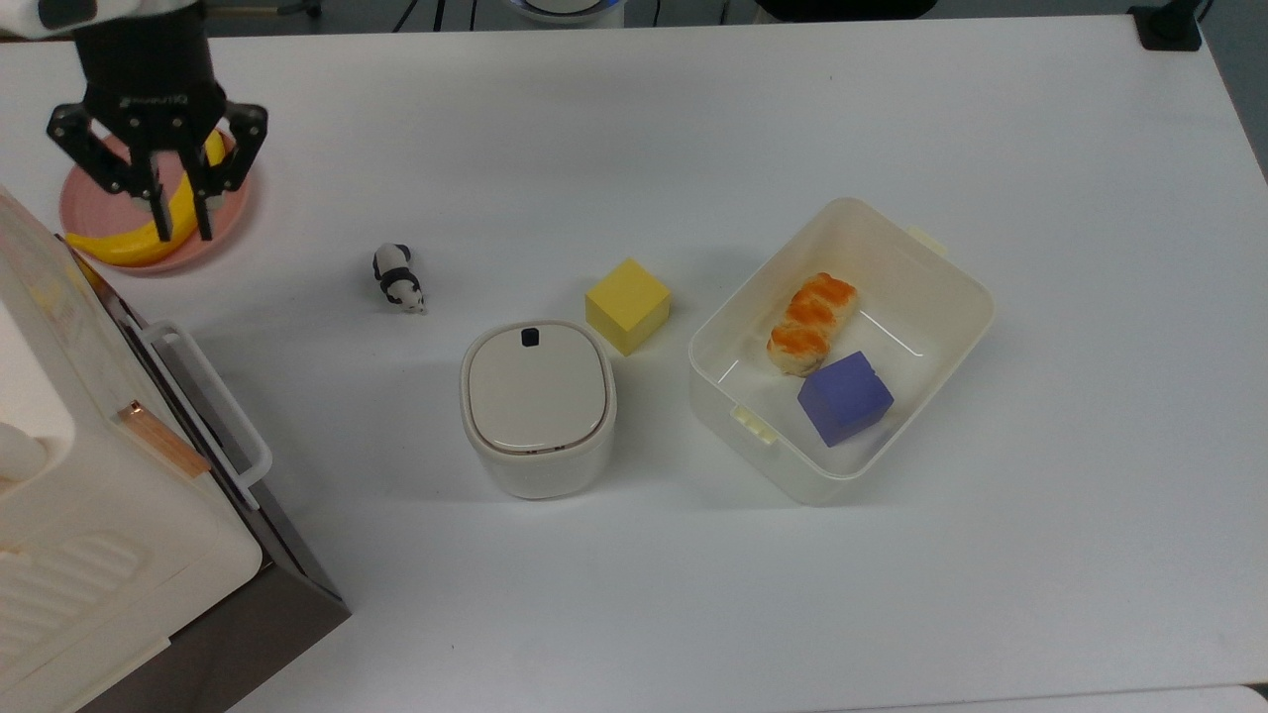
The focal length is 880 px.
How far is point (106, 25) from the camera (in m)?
0.511
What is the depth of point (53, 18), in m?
0.462
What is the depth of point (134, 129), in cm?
56.8
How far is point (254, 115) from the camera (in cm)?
60.1
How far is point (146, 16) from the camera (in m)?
0.512
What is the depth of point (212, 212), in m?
0.639
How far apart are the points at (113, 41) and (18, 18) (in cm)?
6.3
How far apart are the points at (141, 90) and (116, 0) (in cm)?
6.3
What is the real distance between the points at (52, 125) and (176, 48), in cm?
10.8
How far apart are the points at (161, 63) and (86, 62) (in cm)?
4.4
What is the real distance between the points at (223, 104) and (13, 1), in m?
0.143
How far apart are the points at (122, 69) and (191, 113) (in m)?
0.057
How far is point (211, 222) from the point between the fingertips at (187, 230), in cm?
2.3
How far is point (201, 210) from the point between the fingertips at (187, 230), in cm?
3.2
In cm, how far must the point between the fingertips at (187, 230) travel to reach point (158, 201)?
3.6
